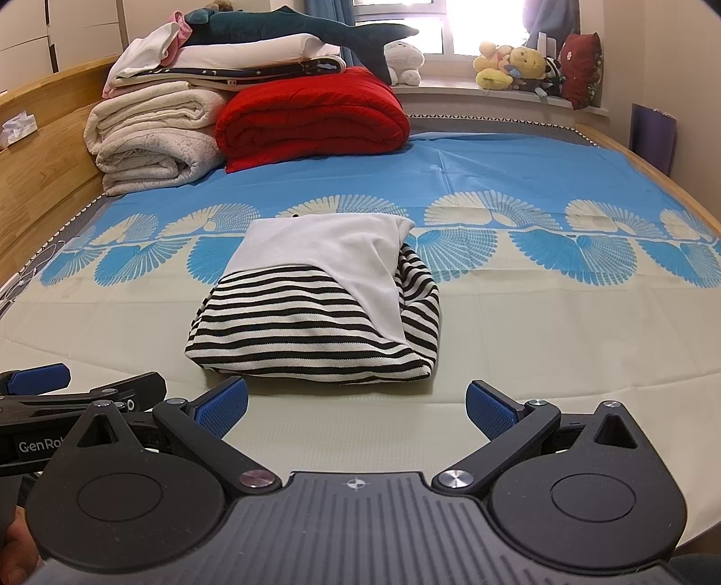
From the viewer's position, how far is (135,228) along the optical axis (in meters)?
0.727

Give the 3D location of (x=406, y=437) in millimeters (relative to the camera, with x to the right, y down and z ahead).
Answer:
(42, 120, 286)

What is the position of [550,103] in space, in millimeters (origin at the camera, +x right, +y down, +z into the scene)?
(793, -833, 1047)

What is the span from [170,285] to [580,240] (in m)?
0.716

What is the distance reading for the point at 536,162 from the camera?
0.773 metres

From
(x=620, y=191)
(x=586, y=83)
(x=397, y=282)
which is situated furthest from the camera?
(x=586, y=83)

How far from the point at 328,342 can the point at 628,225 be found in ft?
2.111

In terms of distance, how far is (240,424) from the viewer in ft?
1.025

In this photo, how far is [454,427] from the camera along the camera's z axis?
0.940ft

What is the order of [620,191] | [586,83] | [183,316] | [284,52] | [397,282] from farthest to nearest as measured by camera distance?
[586,83], [284,52], [620,191], [183,316], [397,282]

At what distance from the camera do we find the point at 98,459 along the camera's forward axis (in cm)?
5.1

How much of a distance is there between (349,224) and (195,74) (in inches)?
34.62

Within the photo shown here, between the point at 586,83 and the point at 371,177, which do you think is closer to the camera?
the point at 371,177

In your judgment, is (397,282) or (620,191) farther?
(620,191)

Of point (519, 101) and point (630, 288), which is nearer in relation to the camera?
point (630, 288)

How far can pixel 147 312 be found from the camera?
467 millimetres

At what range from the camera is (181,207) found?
30.55 inches

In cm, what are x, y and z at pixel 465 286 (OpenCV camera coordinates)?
(14.1, -2.4, 43.4)

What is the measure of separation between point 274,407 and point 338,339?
0.099 metres

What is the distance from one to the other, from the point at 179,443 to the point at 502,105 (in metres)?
1.471

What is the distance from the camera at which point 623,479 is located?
0.151ft

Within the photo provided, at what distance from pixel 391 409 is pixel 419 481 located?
0.260 meters

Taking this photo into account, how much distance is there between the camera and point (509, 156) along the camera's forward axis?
80.7 cm
